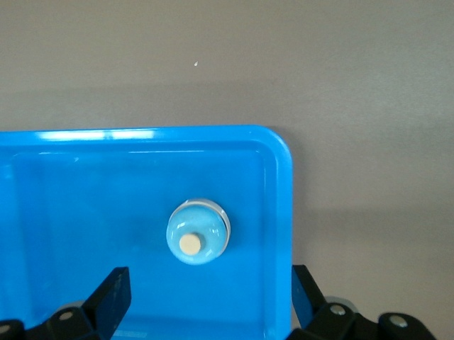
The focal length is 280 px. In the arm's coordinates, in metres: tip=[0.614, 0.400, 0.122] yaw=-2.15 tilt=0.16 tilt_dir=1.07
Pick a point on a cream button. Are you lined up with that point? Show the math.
Cream button: at (189, 241)
Spot straight below the gripper: (235, 214)
Gap right in the picture ≈ -0.035 m
Gap up in the picture ≈ -0.014 m
Picture right, in the arm's axes = (cos(yaw), sin(yaw)) = (cos(-2.15), sin(-2.15)) = (-0.547, -0.837)
Picture up, in the arm's axes = (-sin(yaw), cos(yaw)) = (0.837, -0.547)
Move = gap right × picture right + gap up × picture up = -0.035 × (-0.547, -0.837) + (-0.014) × (0.837, -0.547) = (0.007, 0.037) m
New position = tip + move = (0.614, 0.400) + (0.007, 0.037) = (0.621, 0.437) m
Distance to move = √(0.007² + 0.037²) = 0.038 m
Lined up (within 0.02 m)? 0.038 ≥ 0.02, so no
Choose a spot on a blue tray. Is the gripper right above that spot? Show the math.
Blue tray: at (90, 196)
Spot straight below the gripper: (235, 214)
Gap right in the picture ≈ -0.159 m
Gap up in the picture ≈ 0.015 m
Picture right, in the arm's axes = (cos(yaw), sin(yaw)) = (cos(-2.15), sin(-2.15)) = (-0.547, -0.837)
Picture up, in the arm's axes = (-sin(yaw), cos(yaw)) = (0.837, -0.547)
Move = gap right × picture right + gap up × picture up = -0.159 × (-0.547, -0.837) + 0.015 × (0.837, -0.547) = (0.100, 0.125) m
New position = tip + move = (0.614, 0.400) + (0.100, 0.125) = (0.714, 0.525) m
Distance to move = √(0.100² + 0.125²) = 0.160 m
Lined up (within 0.02 m)? 0.160 ≥ 0.02, so no
